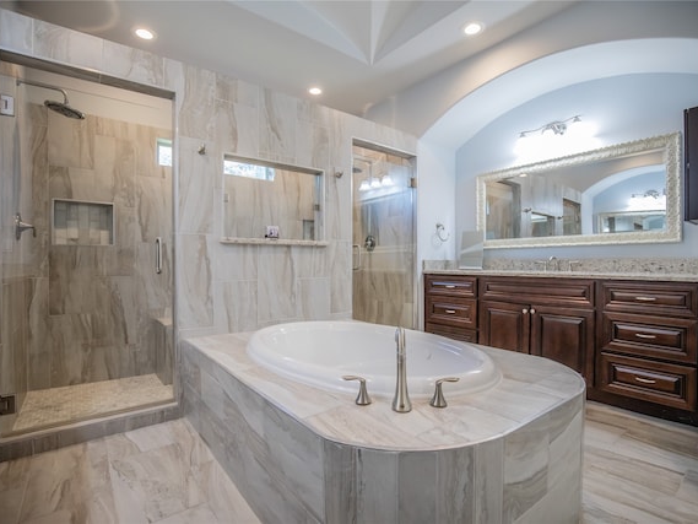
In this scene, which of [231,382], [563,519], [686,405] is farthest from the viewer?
[686,405]

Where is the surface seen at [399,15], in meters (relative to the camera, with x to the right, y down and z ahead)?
(0.40, -1.95, 2.83)

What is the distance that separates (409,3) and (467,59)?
727 mm

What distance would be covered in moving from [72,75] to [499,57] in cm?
297

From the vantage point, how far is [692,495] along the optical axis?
57.2 inches

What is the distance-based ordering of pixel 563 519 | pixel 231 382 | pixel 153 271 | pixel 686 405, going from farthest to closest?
1. pixel 153 271
2. pixel 686 405
3. pixel 231 382
4. pixel 563 519

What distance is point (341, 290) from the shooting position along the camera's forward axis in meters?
2.97

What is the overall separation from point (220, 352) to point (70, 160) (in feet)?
6.87

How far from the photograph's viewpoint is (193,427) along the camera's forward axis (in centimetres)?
207

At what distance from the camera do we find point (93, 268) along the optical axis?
286cm

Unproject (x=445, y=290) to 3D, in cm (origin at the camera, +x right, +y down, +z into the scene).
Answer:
(90, 26, 329)

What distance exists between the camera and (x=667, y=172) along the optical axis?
98.2 inches

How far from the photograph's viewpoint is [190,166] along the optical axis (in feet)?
7.54

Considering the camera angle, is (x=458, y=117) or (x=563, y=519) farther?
(x=458, y=117)

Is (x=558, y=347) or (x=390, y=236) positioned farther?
(x=390, y=236)

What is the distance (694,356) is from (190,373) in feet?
9.42

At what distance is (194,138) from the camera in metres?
2.31

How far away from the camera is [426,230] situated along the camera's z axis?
3569 millimetres

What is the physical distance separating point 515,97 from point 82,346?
4.18m

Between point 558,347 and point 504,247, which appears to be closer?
point 558,347

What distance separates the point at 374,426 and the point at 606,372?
206 cm

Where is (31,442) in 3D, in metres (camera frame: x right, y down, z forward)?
(-1.57, 0.89, 1.80)

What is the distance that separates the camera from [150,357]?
295 cm
